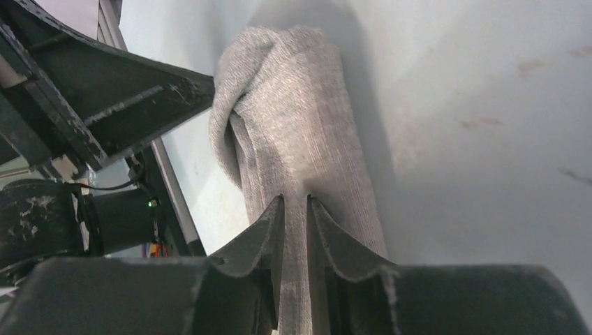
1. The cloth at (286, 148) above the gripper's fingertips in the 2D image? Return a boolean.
true
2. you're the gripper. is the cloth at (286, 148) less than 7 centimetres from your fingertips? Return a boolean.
true
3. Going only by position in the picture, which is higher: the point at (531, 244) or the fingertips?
the fingertips
